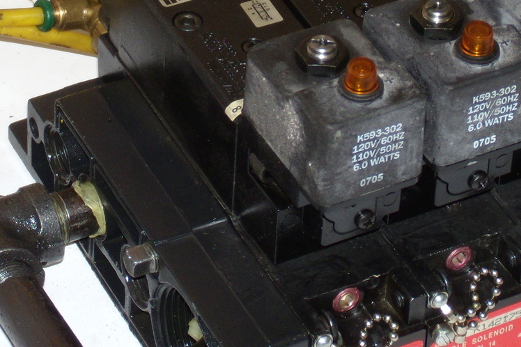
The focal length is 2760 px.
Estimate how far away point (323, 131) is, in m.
0.853
